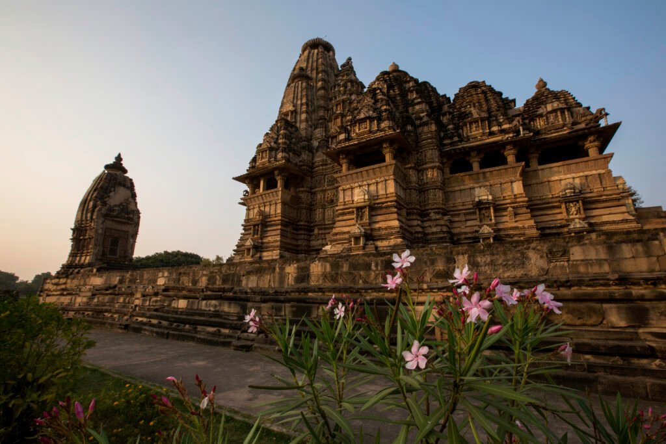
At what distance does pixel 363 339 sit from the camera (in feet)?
5.43

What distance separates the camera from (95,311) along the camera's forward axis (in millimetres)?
13180

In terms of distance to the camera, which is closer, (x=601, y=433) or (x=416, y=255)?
(x=601, y=433)

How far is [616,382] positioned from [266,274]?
7.63 metres

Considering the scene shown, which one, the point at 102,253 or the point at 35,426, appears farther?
the point at 102,253

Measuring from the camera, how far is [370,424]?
2777 millimetres

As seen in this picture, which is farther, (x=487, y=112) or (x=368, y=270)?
(x=487, y=112)

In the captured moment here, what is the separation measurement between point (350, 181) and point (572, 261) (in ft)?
36.6

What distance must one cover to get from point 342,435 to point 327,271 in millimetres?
6273

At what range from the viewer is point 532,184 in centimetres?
1412

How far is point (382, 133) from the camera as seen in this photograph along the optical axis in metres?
14.7

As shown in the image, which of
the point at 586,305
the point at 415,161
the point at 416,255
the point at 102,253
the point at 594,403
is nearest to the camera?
the point at 594,403

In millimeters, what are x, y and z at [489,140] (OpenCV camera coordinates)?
(8170, -4280, 15016)

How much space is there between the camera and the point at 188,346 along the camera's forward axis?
695cm

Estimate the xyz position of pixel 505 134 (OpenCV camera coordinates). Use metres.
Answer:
(8.92, -4.53, 14.84)

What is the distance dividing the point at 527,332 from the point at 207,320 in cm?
823

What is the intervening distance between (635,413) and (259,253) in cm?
1797

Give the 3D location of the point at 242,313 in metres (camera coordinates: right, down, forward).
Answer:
(-2.56, 2.60, 8.16)

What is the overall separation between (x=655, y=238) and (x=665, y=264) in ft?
1.43

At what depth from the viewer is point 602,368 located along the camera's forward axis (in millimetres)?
3912

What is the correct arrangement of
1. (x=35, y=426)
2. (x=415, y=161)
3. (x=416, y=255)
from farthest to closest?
(x=415, y=161) > (x=416, y=255) > (x=35, y=426)

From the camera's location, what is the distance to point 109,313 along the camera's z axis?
12359 millimetres

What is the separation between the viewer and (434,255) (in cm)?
635
